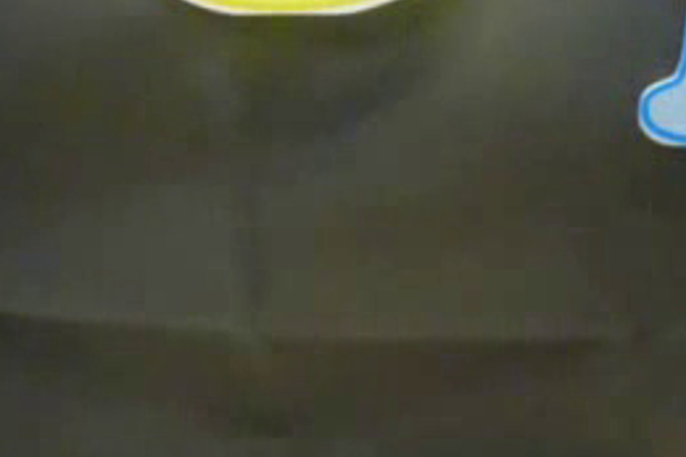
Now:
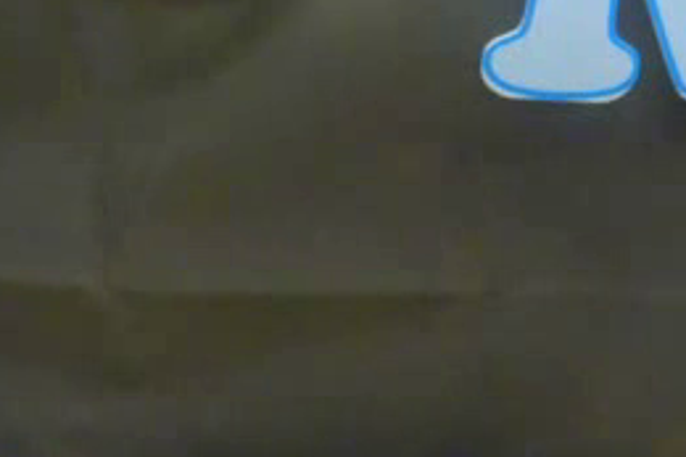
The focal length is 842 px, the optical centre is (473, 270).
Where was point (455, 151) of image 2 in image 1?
[609, 198]
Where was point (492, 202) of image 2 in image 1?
[651, 249]
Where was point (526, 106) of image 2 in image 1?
[682, 153]
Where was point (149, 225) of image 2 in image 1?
[302, 271]
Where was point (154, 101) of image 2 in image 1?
[307, 146]
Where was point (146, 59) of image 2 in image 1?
[298, 103]
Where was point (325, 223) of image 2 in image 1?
[484, 270]
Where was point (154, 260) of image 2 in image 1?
[307, 305]
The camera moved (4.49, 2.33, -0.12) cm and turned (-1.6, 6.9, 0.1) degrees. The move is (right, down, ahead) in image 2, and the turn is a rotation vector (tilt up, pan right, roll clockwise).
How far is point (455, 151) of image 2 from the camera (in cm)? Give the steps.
Match in image 1: (609, 198)
Lens distortion: too large to triangulate
Depth ≈ 64.4 cm
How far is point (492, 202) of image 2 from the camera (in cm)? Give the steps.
Match in image 1: (651, 249)
Lens distortion: too large to triangulate
Depth ≈ 65.6 cm
